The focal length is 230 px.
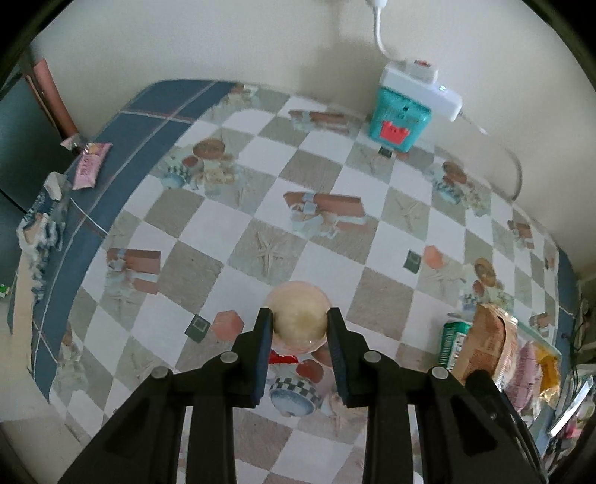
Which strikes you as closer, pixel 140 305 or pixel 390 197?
pixel 140 305

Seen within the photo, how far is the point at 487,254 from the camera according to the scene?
255 mm

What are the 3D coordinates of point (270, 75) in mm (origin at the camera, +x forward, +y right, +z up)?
(329, -49, 339)

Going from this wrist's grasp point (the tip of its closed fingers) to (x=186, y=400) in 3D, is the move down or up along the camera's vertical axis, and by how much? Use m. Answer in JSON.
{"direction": "down", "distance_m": 0.018}

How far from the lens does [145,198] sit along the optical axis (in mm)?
251

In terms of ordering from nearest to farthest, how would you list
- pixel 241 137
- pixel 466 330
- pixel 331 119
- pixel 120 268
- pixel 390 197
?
pixel 466 330
pixel 120 268
pixel 390 197
pixel 241 137
pixel 331 119

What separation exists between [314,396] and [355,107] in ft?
1.41

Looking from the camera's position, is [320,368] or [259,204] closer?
[320,368]

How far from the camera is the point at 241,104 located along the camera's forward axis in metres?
0.32

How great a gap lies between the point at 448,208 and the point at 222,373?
0.34 meters

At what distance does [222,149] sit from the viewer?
284 millimetres

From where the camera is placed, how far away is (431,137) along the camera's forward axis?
31.5cm

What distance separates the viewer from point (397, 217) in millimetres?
262

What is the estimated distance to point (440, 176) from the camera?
0.30 meters

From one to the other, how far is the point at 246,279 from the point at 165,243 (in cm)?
10.7

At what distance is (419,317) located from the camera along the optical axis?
8.70 inches

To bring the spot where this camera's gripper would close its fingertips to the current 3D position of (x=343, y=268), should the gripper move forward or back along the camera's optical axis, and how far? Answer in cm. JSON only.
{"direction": "forward", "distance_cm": 10.5}

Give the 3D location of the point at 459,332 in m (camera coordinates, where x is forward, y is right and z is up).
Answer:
(0.190, 0.174, -0.082)

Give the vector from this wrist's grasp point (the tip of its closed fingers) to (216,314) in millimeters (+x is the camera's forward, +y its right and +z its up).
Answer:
(81, -79, -23)

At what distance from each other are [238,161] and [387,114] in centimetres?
21.6

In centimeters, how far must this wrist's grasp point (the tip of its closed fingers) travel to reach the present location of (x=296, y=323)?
1.7

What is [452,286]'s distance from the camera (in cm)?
23.5

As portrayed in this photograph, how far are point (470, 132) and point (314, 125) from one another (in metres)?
0.27

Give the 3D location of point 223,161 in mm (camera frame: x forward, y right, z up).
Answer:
(276, -99, 127)

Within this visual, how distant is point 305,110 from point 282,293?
1.086 feet

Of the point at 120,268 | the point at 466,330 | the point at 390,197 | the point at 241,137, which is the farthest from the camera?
the point at 241,137

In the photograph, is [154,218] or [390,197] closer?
[154,218]
